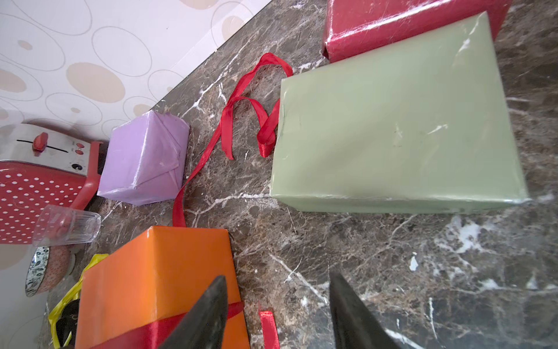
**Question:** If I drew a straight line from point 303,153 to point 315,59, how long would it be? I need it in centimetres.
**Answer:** 17.4 cm

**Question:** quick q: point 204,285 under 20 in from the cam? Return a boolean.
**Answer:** true

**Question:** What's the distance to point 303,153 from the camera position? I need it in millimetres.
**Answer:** 185 mm

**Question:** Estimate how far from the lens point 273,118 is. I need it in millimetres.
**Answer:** 288 mm

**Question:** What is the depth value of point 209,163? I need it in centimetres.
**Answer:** 34.3 cm

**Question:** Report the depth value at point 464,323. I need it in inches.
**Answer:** 5.9 in

